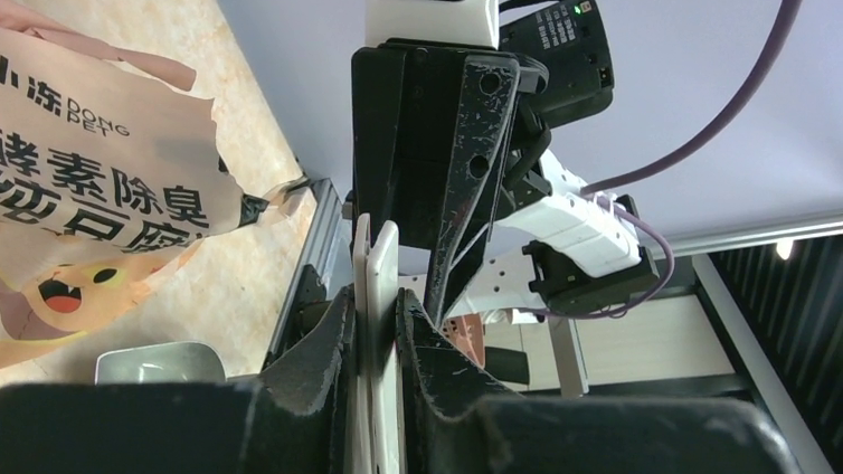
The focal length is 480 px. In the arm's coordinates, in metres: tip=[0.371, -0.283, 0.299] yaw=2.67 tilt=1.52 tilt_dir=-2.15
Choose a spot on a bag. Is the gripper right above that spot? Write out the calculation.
Bag: pixel (64, 182)
Going straight down, the gripper lands: left of the image
Error right in the image ≈ -0.042 m, after correcting for the viewing angle (in raw pixels, the point is right of the landing spot)
Error up in the image ≈ 0.055 m
Image right, in the arm's axes = (cos(yaw), sin(yaw)) = (cos(2.67), sin(2.67)) = (-0.891, 0.454)
Image up, in the arm's axes = (-sin(yaw), cos(yaw)) = (-0.454, -0.891)
Move = error right · image right + error up · image up = -0.042 · (-0.891, 0.454) + 0.055 · (-0.454, -0.891) = (0.012, -0.068) m
Goal = tip + move = (0.371, -0.283) + (0.012, -0.068) = (0.383, -0.351) m
Length of the move = √(0.012² + (-0.068)²) = 0.069 m
Lined up (within 0.02 m)? 0.069 ≥ 0.02, so no
